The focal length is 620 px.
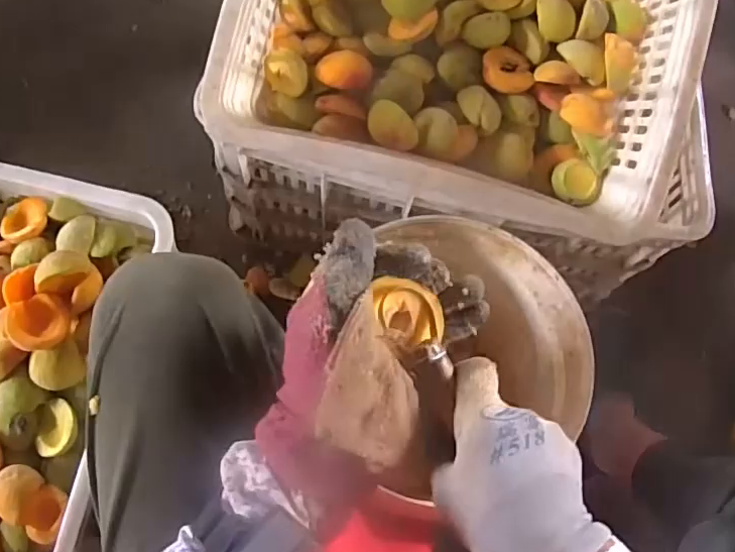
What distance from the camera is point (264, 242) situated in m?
0.786

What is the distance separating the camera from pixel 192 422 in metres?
0.335

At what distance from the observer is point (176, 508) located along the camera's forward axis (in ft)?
1.076

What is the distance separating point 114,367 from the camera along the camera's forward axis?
1.096 feet

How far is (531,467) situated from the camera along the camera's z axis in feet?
0.942

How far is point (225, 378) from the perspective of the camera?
1.130ft

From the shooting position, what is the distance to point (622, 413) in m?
0.715

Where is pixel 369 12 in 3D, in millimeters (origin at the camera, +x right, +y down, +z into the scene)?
(2, -262, 573)

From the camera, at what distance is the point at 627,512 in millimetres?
565

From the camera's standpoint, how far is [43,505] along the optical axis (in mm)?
435
